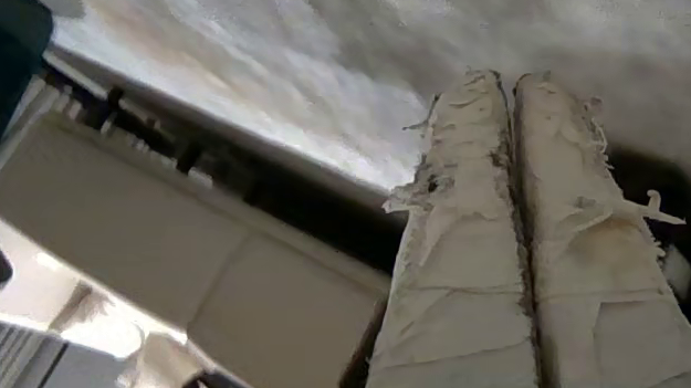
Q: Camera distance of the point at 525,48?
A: 16.0in
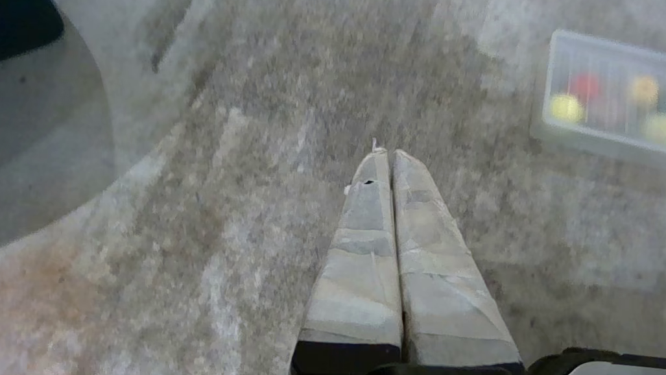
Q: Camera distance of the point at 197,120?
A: 28.7in
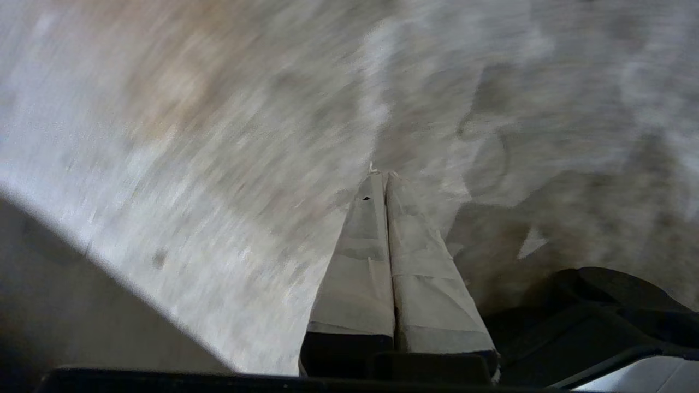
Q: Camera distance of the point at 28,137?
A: 18.8in
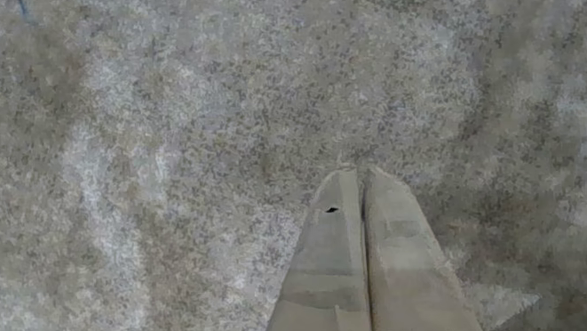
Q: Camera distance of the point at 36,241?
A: 20.0in
